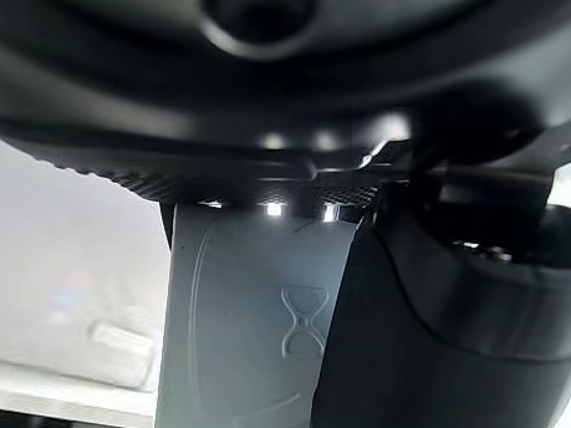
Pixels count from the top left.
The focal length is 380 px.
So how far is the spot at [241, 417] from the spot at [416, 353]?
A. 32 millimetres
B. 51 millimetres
B
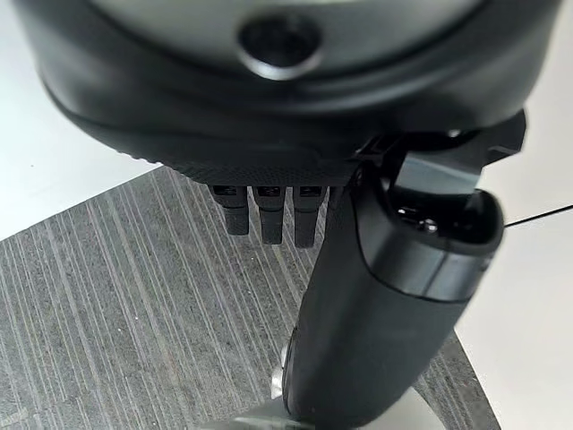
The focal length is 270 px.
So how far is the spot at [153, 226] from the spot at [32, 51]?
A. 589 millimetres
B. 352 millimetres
A
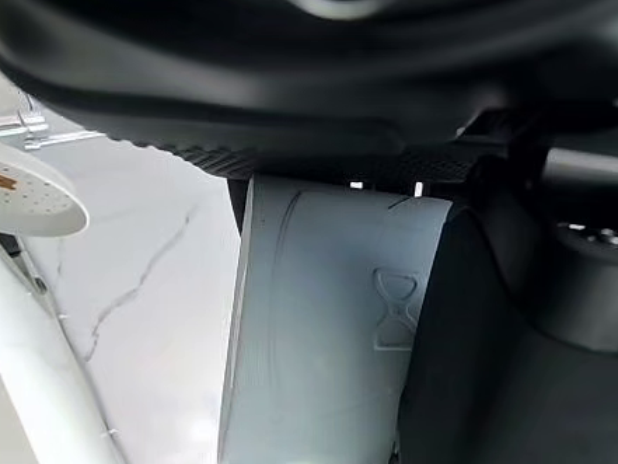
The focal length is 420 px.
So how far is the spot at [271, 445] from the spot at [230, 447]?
9 millimetres
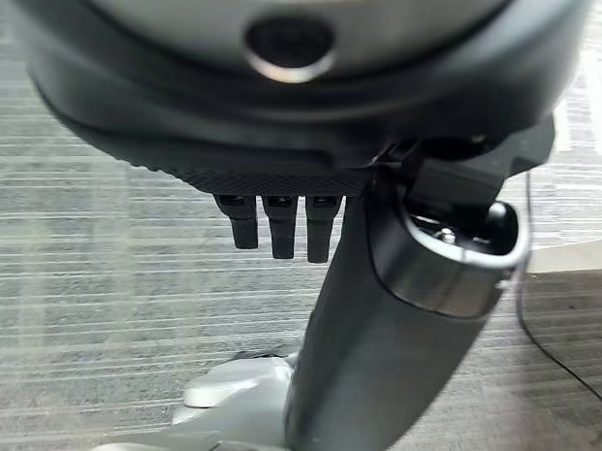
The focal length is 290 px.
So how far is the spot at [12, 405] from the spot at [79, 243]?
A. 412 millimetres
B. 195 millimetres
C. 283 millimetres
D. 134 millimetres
C
